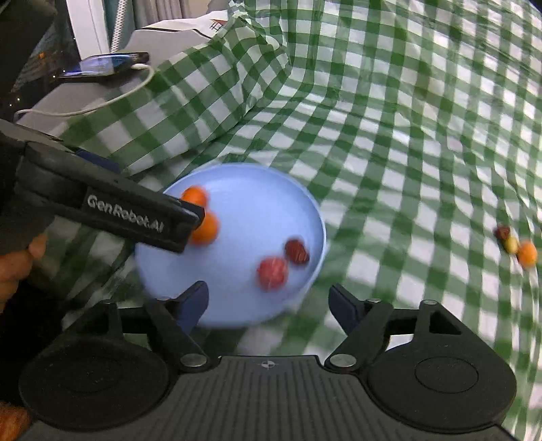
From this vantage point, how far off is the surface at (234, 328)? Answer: In camera coordinates, the surface at (234, 328) has a depth of 222 mm.
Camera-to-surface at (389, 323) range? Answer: The camera depth at the surface at (389, 323) is 78 mm.
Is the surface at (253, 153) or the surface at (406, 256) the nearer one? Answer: Looking at the surface at (253, 153) and the surface at (406, 256), what sits nearer the lens is the surface at (406, 256).
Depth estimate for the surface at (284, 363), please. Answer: From the viewpoint of this photo, the surface at (284, 363) is 57 mm away.
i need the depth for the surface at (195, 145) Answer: The depth of the surface at (195, 145) is 328 mm.
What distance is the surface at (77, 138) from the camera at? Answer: The range from the camera to the surface at (77, 138) is 211 mm.
